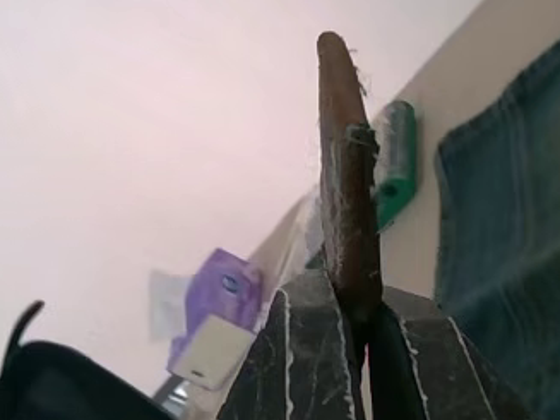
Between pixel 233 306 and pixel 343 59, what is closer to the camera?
pixel 343 59

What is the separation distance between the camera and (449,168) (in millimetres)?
474

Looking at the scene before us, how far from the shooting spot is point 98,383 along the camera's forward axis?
95.1 cm

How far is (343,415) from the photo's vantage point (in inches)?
2.52

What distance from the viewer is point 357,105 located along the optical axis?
8.9cm

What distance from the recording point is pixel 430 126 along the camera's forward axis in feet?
1.84

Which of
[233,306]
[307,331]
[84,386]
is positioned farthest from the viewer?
[84,386]

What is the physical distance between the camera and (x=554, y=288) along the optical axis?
31.4cm

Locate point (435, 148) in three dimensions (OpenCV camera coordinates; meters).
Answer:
(0.117, -0.046, 0.499)

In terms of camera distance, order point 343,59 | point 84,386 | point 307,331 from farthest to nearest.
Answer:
point 84,386, point 343,59, point 307,331

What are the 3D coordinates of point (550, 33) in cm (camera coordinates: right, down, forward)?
(18.2, -11.9, 44.6)

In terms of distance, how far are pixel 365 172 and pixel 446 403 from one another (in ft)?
0.10

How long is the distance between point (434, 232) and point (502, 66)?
0.13 m

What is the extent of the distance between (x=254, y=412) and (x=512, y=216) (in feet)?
1.12

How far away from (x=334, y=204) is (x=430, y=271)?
37.0 centimetres

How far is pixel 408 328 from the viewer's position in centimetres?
7.8

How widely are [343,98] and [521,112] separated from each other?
0.37 meters

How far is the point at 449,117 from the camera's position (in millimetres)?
528

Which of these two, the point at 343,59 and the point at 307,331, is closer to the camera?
the point at 307,331

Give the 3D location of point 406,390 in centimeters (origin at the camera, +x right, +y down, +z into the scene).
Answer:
(1.3, 1.9, 6.9)

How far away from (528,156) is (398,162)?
6.19 inches

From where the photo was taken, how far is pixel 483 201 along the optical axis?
0.41 metres
